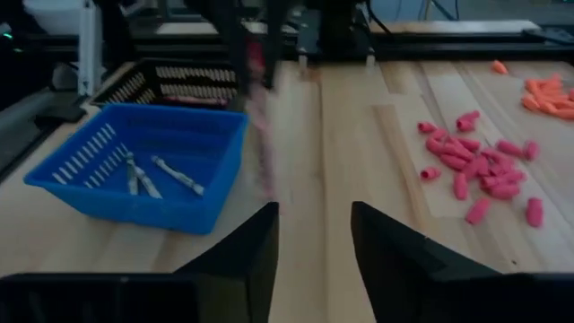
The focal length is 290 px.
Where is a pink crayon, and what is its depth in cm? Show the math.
Pixel: (534, 211)
Opposite edges: (534, 197), (534, 227)
Span in the image = 227 - 197 = 30 px
Physical span: about 2.7 cm
Depth = focal length * physical span / span in the image = 290 * 2.7 / 30 = 26.1 cm
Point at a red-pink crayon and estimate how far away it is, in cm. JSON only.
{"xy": [477, 212], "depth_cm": 25.2}
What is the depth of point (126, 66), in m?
0.489
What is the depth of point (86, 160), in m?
0.270
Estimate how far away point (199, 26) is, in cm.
59.1
